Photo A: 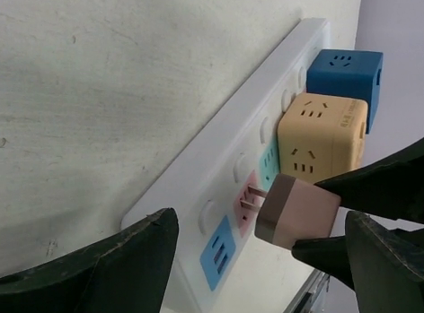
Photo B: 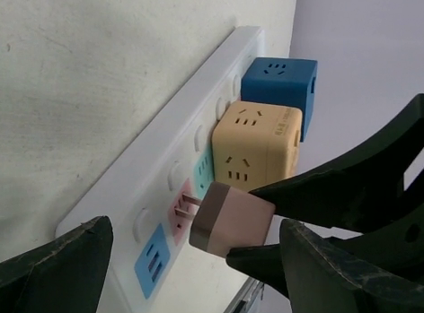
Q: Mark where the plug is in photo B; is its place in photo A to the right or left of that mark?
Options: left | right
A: right
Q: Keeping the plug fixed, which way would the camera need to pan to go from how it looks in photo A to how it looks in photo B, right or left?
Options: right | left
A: right
